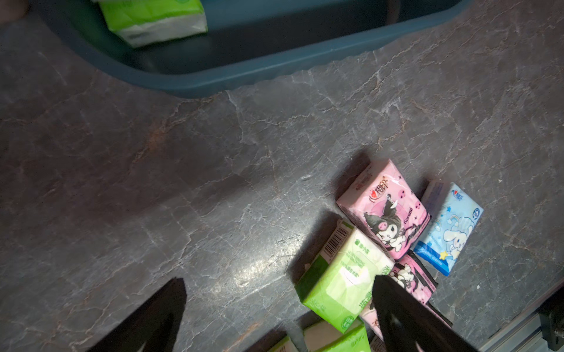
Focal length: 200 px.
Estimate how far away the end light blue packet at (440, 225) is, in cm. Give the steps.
Real span: about 7.1 cm
Opposite edges: (423, 258), (460, 189)
Apparent span = sqrt((460 - 423)^2 + (258 - 189)^2) = 78 px
Depth = focal length * real span / apparent span = 200 * 7.1 / 78 = 18.2 cm
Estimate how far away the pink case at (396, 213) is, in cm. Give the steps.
Real span: about 7.4 cm
Opposite edges: (356, 178), (419, 234)
Apparent span = sqrt((419 - 356)^2 + (234 - 178)^2) = 84 px
Depth = focal length * real span / apparent span = 200 * 7.4 / 84 = 17.6 cm
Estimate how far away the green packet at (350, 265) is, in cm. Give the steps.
Real span: about 7.1 cm
Opposite edges: (316, 313), (369, 239)
Apparent span = sqrt((369 - 316)^2 + (313 - 239)^2) = 91 px
Depth = focal length * real span / apparent span = 200 * 7.1 / 91 = 15.6 cm
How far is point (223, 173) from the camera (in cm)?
15.9
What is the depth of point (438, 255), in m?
0.19
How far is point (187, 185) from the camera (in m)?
0.15
